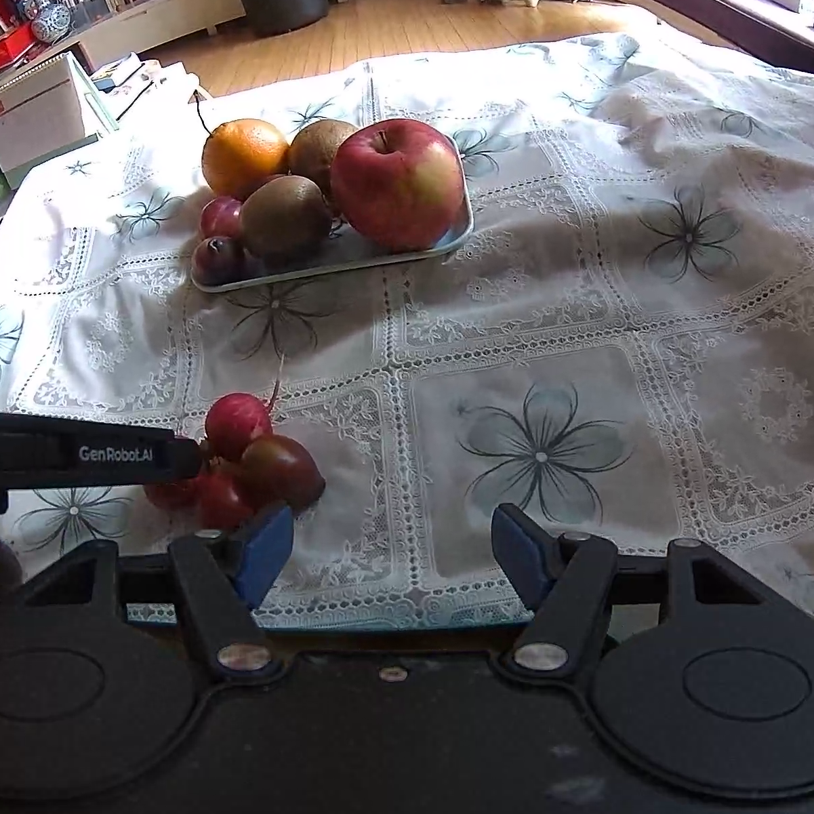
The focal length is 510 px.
Would the part of the cardboard box at (34, 114) survive a crop that discards the left half of the image?

No.

To drag the cardboard box at (34, 114) toward the centre of the photo, which way should it be pulled, left or right?

Right.

